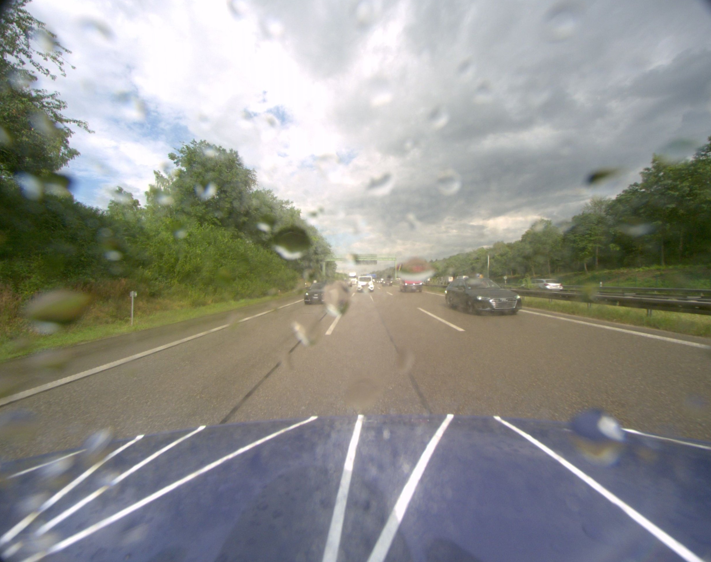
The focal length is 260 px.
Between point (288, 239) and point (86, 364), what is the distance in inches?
1486

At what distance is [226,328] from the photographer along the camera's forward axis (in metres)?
10.1

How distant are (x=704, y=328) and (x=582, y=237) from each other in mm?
52427

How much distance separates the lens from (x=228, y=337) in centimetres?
829

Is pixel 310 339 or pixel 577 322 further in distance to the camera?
pixel 577 322

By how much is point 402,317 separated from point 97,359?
9.19 m

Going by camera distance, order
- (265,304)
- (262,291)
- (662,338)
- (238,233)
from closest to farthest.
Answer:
1. (662,338)
2. (265,304)
3. (262,291)
4. (238,233)

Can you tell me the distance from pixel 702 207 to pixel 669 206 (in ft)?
9.99

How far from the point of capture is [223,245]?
25.0m

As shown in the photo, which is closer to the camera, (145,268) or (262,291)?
(145,268)

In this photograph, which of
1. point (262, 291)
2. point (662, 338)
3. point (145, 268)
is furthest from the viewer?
point (262, 291)

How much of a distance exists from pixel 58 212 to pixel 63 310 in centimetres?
811

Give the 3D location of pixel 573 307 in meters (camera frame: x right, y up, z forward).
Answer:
(8.67, -1.03, 10.30)

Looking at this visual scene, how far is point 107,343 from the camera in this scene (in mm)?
8038

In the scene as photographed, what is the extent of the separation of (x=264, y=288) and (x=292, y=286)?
1201 cm

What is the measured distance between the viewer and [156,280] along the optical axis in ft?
53.4

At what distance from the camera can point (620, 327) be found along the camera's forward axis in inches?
293

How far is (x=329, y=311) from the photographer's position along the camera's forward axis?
1427cm

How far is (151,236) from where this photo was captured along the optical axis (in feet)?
58.2

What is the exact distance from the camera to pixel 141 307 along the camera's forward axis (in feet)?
45.7

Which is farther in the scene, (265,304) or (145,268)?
(265,304)

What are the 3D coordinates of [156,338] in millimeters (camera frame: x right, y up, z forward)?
(-6403, -1836, 8656)

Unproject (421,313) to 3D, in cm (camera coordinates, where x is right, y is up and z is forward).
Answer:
(296, -148, 1176)
